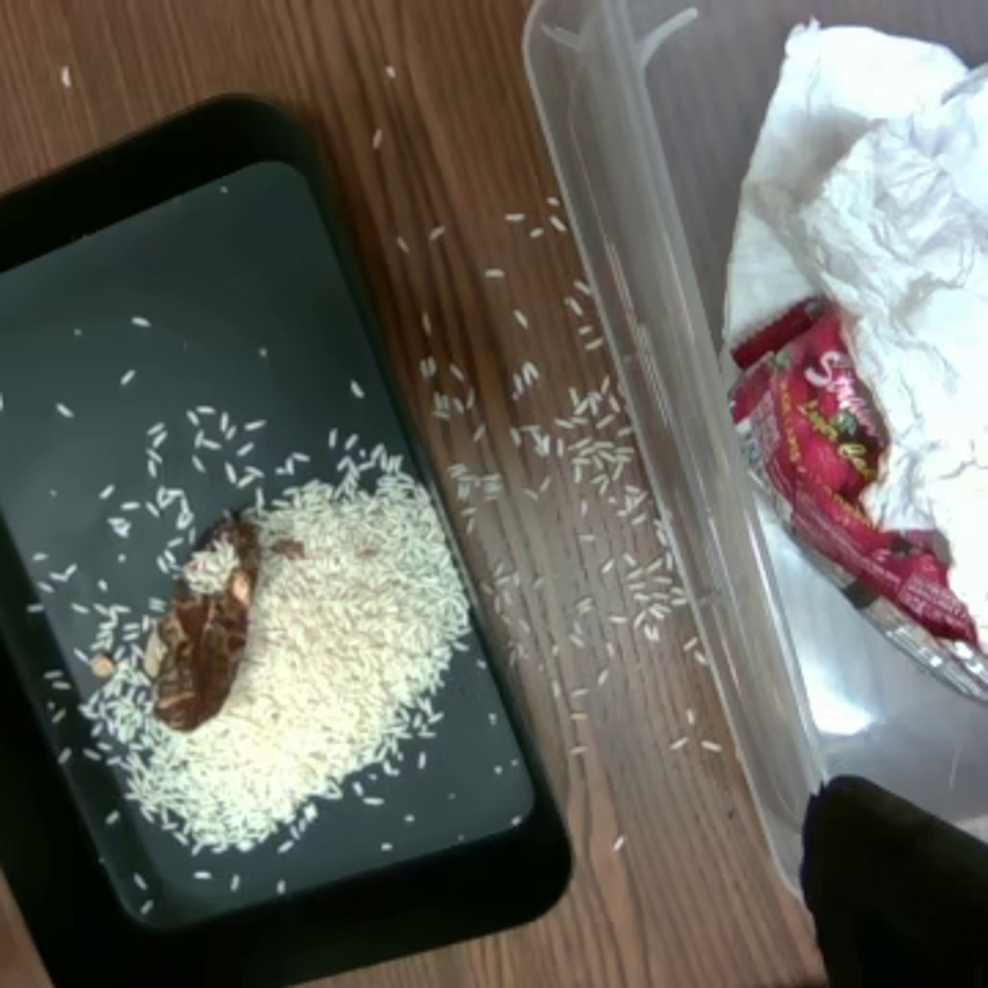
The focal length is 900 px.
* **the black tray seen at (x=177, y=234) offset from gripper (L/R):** 7 centimetres left.
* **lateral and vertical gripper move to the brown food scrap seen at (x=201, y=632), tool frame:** 6 centimetres left and 10 centimetres down.
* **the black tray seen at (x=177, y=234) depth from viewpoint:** 30 centimetres.
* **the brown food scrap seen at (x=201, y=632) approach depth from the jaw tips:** 17 centimetres.
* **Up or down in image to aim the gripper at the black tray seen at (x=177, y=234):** Up.
